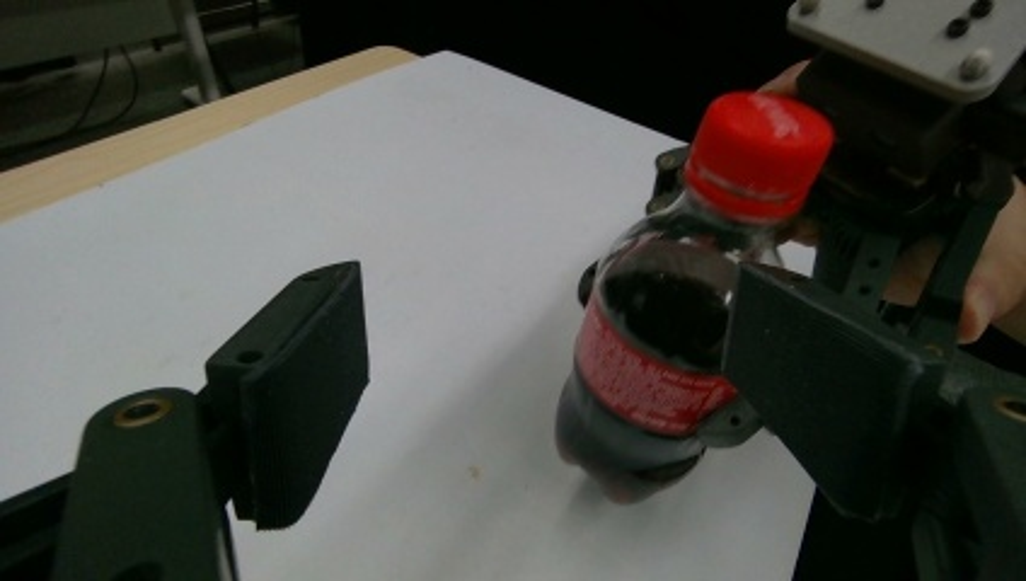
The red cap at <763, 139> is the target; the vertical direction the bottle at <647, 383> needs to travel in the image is up.
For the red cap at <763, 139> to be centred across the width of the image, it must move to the left.
